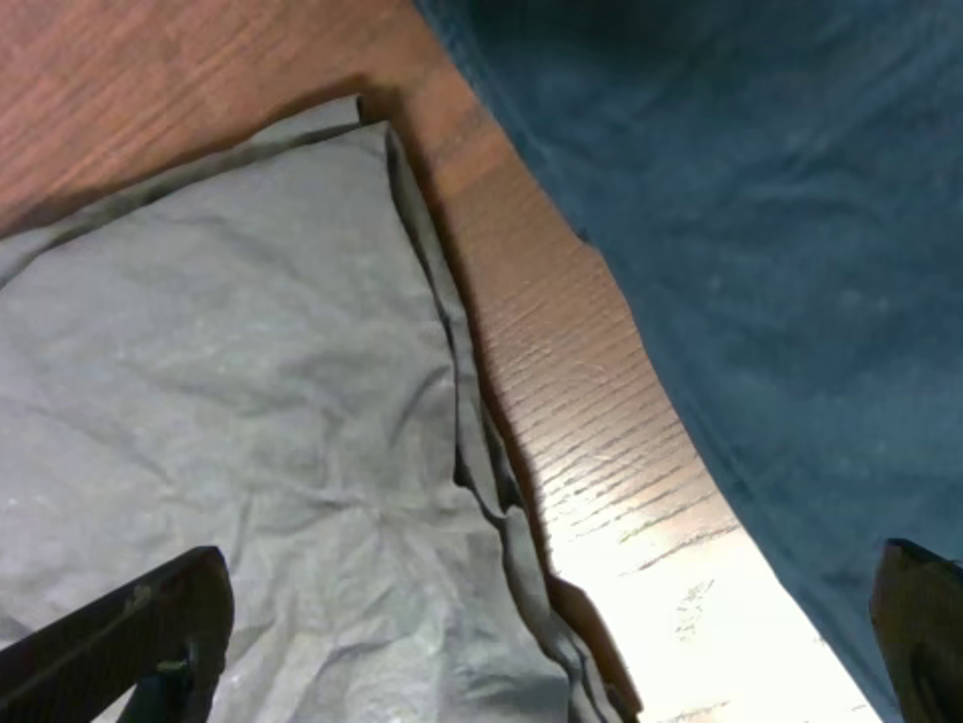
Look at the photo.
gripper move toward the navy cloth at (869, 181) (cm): 10.9 right, 3.5 up, 15.3 forward
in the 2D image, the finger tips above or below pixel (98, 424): below
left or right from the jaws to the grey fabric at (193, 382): left
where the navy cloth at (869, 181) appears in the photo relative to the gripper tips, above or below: above
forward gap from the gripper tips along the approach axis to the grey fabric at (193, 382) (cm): 16.4
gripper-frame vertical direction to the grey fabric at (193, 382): down
